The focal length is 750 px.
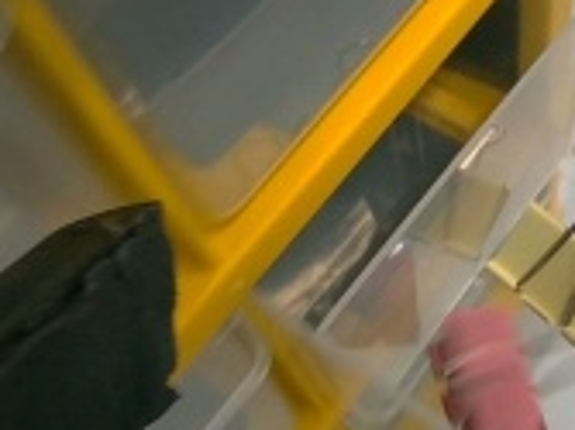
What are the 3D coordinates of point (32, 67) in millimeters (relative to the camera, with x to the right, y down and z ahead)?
(-30, -18, 99)

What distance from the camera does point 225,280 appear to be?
0.478ft

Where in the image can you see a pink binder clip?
[490, 390]

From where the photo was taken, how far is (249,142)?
0.141m

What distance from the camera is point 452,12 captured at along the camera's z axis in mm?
164

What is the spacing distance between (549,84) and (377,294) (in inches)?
2.89

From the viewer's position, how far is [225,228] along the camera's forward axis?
0.483 feet

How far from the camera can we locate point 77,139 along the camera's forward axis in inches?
4.39

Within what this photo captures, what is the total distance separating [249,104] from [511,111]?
71 mm

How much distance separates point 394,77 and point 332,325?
54 millimetres

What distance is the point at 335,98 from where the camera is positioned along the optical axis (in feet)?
0.511

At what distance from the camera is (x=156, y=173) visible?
12.1cm

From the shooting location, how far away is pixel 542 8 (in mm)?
199

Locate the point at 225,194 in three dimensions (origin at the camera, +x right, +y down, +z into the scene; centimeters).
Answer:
(-1.1, -0.4, 14.2)
